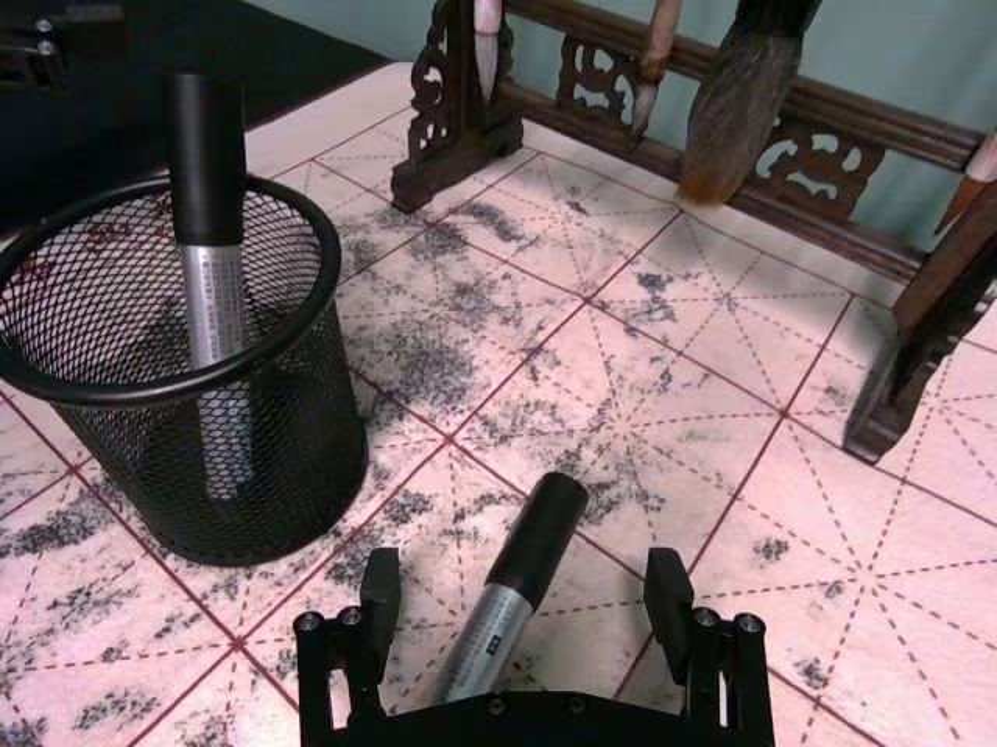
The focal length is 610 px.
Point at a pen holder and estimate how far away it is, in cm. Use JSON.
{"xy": [265, 452], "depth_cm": 17.1}
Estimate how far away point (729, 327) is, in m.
0.287
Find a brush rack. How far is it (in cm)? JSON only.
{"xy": [468, 94], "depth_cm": 32.0}
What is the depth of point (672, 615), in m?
0.142
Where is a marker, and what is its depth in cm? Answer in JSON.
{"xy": [510, 596], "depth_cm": 18.8}
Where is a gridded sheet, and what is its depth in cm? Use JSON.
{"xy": [701, 389], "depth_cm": 26.2}
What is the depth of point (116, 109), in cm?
37.7
